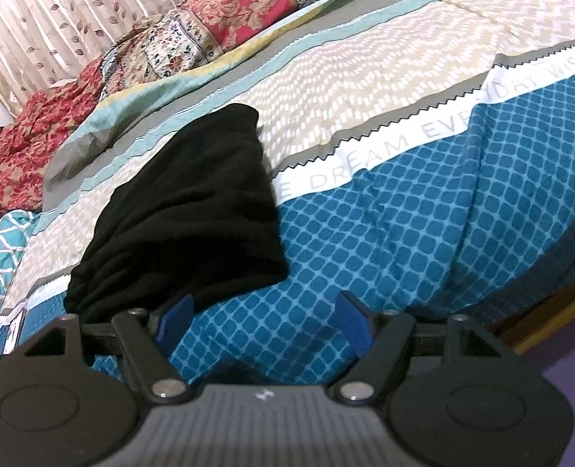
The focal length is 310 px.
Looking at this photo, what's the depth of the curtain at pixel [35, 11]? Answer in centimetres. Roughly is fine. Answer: About 77 cm from the camera.
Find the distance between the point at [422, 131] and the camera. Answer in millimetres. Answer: Somewhere near 216 mm.
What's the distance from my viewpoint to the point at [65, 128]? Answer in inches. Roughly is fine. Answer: That's 32 in.
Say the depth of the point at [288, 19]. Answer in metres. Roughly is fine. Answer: Roughly 0.59 m.
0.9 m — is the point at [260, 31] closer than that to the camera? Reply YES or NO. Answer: YES
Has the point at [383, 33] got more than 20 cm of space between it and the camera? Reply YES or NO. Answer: YES
